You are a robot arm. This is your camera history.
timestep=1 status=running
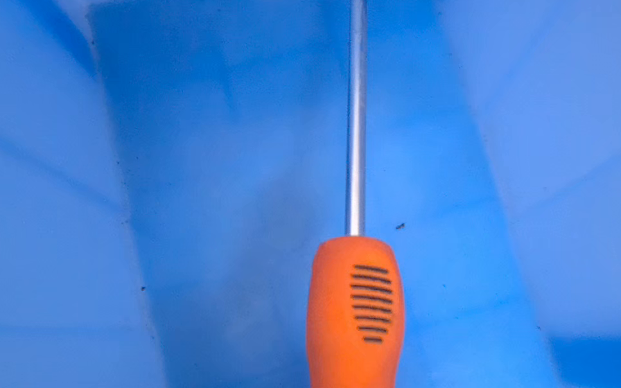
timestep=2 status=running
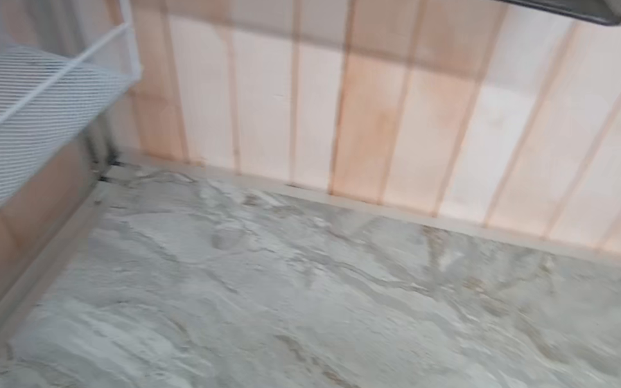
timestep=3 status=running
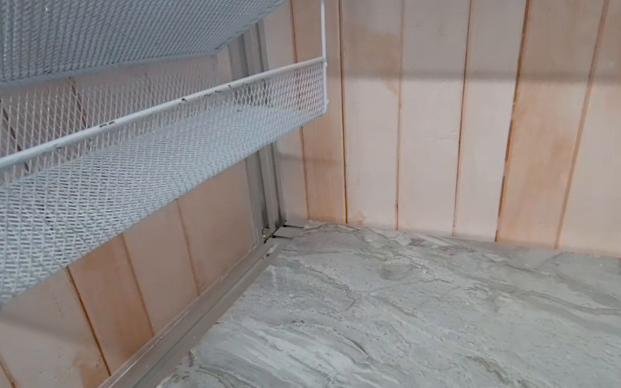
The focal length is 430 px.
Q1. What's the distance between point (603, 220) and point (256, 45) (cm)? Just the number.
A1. 40.1

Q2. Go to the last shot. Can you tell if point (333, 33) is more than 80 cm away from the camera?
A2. No.

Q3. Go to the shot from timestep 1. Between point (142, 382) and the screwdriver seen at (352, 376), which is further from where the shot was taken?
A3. point (142, 382)

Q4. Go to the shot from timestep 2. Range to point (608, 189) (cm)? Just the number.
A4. 46.6

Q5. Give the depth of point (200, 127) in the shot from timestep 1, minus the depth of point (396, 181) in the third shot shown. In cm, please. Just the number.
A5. -35.0

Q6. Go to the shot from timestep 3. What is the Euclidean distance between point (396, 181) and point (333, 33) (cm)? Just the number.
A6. 16.3

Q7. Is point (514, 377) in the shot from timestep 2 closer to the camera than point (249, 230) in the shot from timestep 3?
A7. Yes.

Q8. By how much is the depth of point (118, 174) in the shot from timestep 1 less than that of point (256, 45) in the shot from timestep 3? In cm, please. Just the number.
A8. 33.7

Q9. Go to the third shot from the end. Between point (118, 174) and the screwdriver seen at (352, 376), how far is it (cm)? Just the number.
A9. 10.5

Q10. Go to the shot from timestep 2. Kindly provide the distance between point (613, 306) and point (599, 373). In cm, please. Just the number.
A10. 8.8

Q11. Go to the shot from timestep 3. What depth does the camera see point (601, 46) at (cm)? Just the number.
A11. 38.4

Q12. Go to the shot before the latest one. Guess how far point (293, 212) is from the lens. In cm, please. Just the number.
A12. 50.0

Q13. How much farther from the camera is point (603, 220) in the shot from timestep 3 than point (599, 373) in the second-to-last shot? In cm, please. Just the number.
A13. 5.8

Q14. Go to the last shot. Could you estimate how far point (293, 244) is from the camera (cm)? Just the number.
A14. 47.7

